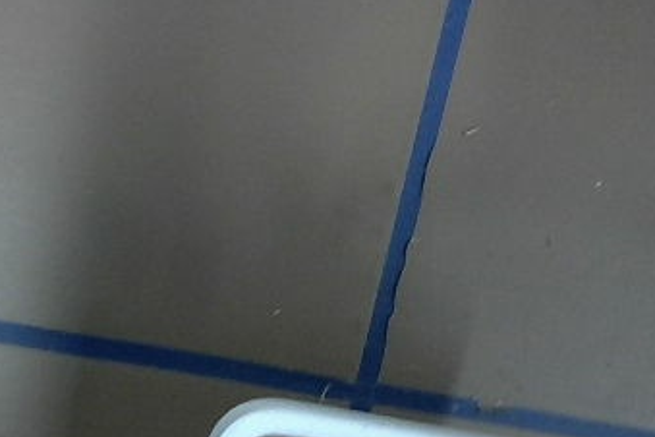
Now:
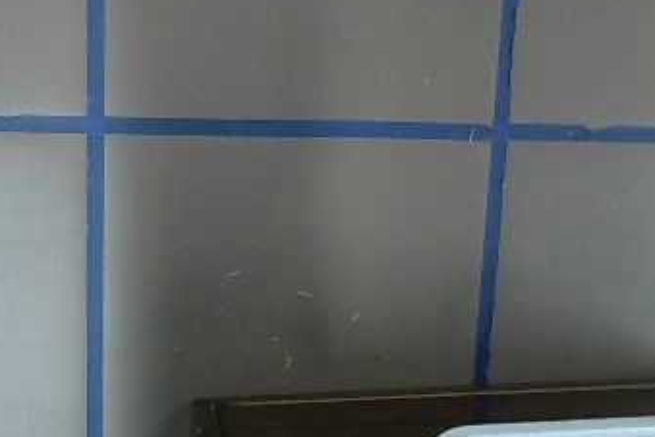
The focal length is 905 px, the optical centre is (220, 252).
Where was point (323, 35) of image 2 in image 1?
[148, 235]
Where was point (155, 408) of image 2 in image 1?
out of view
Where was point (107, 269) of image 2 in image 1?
out of view
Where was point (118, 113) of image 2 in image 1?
out of view
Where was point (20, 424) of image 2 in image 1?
out of view
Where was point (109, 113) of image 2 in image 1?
out of view
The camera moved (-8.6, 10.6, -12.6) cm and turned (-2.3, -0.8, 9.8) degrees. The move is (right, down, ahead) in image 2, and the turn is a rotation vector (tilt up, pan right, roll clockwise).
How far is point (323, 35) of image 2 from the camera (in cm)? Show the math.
Match in image 1: (148, 235)
Lens distortion: small
With the camera's turn undone = (148, 235) rotated by (2.3, 0.8, -9.8) degrees = (156, 210)
Parallax in y = 210 - 35 = 175 px
Pixels from centre = 210 - 252 = -42 px
Depth = (focal length * move down - pixels from centre * move ahead) / parallax = (905 * 10.6 - (-42) * (-12.6)) / 175 = (9593 - 529.2) / 175 = 9063.8 / 175 = 51.8 cm
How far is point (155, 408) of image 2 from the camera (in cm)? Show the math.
Match in image 1: out of view, so can't triangulate
Estimated depth ~ 54.3 cm
